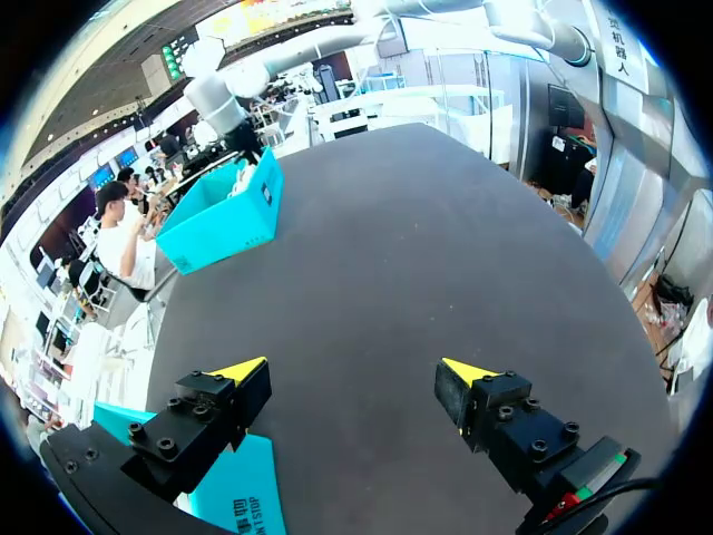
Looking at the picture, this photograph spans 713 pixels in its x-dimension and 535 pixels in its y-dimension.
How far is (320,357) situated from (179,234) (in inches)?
17.14

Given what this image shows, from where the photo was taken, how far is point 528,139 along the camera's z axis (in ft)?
4.12

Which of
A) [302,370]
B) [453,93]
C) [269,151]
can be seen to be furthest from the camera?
[453,93]

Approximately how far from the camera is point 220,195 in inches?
29.13

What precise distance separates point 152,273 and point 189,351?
121.8 cm

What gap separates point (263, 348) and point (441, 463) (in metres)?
0.30

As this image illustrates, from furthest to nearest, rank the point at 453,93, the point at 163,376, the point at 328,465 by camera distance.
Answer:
the point at 453,93
the point at 163,376
the point at 328,465

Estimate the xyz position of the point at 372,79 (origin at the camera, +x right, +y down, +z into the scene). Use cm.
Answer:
(45.3, -478.0, 437.3)

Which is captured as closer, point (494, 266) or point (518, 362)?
point (518, 362)

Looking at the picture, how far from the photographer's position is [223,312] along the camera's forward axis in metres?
0.40

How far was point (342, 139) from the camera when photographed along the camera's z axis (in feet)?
3.05

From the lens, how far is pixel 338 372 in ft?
0.94

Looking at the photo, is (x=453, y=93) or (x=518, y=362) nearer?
(x=518, y=362)

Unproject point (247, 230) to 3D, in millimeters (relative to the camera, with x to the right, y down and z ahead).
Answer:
(-236, -95, 481)

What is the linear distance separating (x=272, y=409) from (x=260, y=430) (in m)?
0.04

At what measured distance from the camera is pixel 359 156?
738mm

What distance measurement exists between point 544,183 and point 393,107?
153.0cm

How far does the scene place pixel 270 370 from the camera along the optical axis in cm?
30.8

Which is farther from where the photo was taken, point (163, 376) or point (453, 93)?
point (453, 93)

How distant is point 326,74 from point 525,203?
348.6 cm

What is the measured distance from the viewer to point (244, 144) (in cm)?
55.2

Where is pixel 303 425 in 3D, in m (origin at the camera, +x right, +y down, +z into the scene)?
(-0.064, 0.191, 0.247)

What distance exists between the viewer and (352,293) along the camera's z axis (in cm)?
36.9
